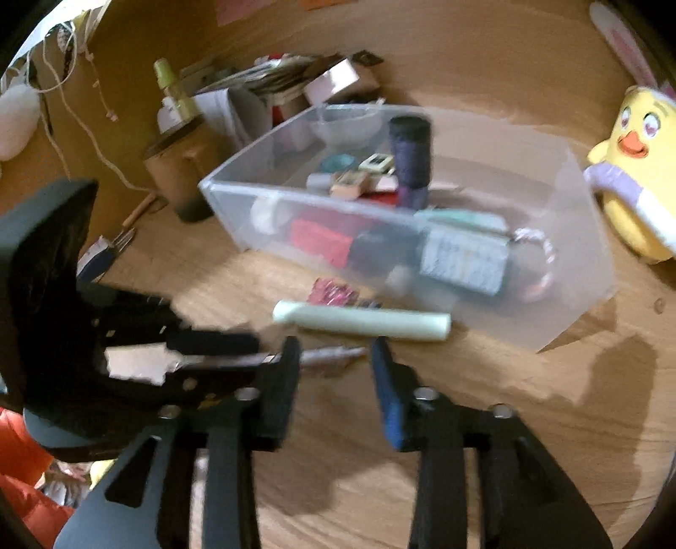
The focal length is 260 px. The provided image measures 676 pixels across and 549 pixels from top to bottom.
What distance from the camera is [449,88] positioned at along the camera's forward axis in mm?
238

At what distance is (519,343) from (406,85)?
32.7 cm

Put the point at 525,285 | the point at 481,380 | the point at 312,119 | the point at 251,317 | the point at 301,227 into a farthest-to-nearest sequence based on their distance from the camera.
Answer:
the point at 312,119 → the point at 251,317 → the point at 301,227 → the point at 481,380 → the point at 525,285

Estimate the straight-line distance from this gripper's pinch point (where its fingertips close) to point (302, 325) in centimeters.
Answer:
3.9

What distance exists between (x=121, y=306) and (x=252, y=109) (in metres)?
0.261

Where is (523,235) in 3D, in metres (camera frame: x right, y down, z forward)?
(0.143, -0.033, 0.157)

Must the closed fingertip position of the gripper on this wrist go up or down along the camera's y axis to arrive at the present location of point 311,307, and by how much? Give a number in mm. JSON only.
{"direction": "up", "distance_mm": 20}

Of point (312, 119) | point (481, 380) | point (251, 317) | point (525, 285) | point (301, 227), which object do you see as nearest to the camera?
point (525, 285)

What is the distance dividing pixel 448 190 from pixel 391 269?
5.51 inches

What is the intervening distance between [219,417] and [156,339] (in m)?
0.099

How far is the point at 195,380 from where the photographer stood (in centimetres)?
11.1

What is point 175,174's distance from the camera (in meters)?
0.229

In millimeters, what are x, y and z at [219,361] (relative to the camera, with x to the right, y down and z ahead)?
(-71, 51, 146)

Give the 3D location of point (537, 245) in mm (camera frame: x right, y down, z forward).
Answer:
(150, -25, 148)

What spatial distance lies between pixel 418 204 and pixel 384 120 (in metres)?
0.111

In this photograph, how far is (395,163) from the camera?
15.1 centimetres

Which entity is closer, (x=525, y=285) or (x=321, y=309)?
(x=525, y=285)

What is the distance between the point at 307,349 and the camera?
0.519 ft

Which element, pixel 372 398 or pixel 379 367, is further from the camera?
pixel 372 398

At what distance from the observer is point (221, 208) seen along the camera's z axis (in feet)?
0.612

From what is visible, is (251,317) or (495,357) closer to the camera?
(495,357)

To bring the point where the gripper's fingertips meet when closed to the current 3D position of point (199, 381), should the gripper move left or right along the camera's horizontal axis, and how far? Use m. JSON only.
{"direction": "left", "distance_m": 0.069}

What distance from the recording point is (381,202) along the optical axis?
197mm

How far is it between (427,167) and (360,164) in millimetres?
119

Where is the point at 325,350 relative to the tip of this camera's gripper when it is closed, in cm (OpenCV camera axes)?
(-0.6, 0.5, 2.1)

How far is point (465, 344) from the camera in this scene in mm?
137

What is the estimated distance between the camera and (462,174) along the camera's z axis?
215 millimetres
